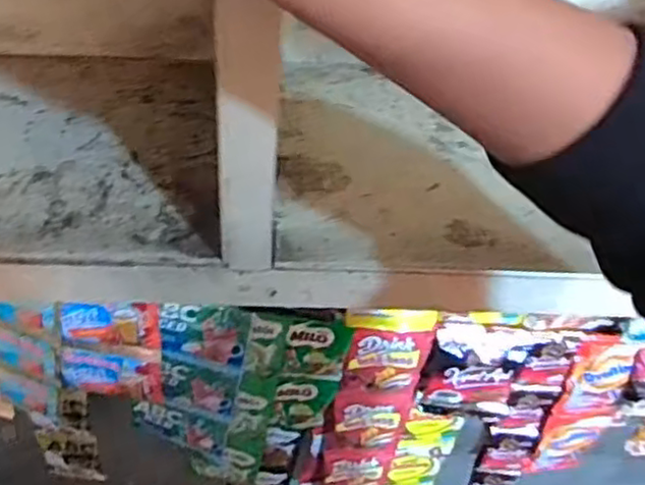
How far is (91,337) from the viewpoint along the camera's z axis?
2.259 feet

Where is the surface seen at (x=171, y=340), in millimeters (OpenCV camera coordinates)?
(-157, 99, 698)

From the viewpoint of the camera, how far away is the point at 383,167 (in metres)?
0.524

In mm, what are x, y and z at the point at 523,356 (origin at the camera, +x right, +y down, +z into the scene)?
(199, 109, 743)

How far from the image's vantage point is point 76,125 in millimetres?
529

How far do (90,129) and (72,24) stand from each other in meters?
0.124

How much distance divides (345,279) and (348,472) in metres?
0.519

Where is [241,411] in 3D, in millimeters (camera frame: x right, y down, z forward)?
(-94, 183, 778)

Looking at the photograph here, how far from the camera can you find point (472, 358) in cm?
73.7

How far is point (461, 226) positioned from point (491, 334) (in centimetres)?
26.7

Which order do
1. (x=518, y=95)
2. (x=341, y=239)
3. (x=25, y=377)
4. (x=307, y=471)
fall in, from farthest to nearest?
1. (x=307, y=471)
2. (x=25, y=377)
3. (x=341, y=239)
4. (x=518, y=95)

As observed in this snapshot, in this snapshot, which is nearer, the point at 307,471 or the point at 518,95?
the point at 518,95

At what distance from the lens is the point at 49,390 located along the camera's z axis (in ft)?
2.529

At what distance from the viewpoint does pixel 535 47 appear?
24.6 cm

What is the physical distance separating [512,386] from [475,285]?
0.344 m

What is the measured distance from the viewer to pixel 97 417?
137.3cm

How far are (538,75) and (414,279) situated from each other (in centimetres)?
23.5

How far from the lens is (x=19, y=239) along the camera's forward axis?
1.443ft

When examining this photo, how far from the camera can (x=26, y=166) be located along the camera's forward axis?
1.614ft

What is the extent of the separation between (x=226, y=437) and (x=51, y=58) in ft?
1.564

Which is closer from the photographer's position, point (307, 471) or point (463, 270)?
point (463, 270)

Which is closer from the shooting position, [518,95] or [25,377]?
[518,95]

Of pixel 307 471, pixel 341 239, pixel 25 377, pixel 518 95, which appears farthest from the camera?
pixel 307 471
